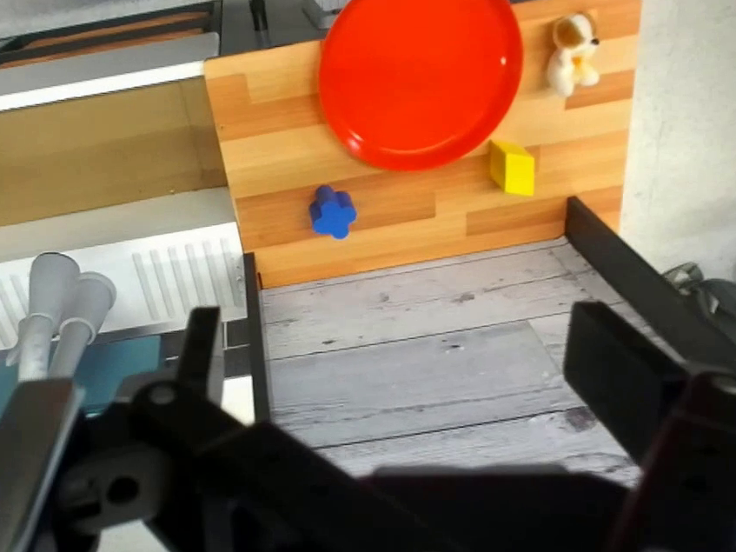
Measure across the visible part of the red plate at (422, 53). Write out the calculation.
Actual size ≈ 17.7 cm
Edges: (320, 66), (520, 66)
Size in pixels = 520 − 320 = 200 px
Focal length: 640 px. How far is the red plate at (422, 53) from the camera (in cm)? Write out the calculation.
Distance = focal length × actual size ÷ size in pixels = 640 × 17.7 ÷ 200 = 56.6 cm
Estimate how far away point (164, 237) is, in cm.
63.4
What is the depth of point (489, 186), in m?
0.629
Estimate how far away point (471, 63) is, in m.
0.564
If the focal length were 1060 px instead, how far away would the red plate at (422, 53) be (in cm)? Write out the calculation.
Distance = focal length × actual size ÷ size in pixels = 1060 × 17.7 ÷ 200 = 93.8 cm
